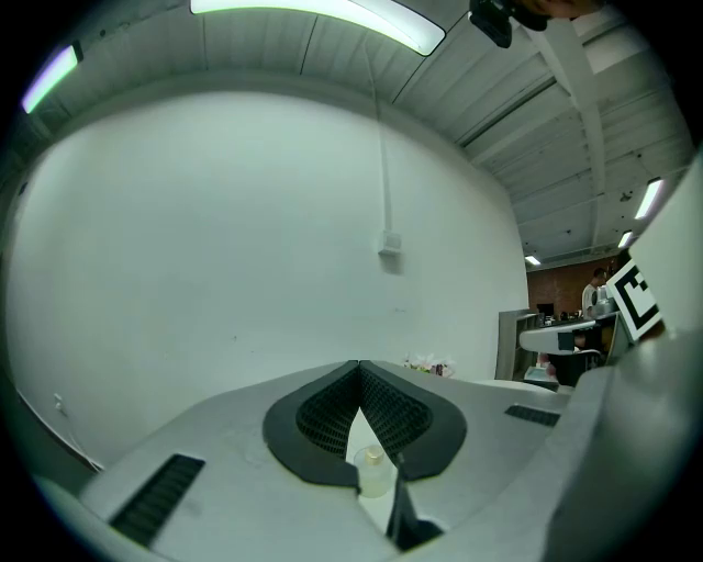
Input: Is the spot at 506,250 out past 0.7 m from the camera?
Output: Yes.
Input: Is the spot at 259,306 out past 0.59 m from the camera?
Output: No.
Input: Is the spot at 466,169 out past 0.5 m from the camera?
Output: Yes.
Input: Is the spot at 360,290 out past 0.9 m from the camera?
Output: No.
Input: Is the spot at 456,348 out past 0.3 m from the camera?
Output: Yes.
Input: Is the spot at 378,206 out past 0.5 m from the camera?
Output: Yes.
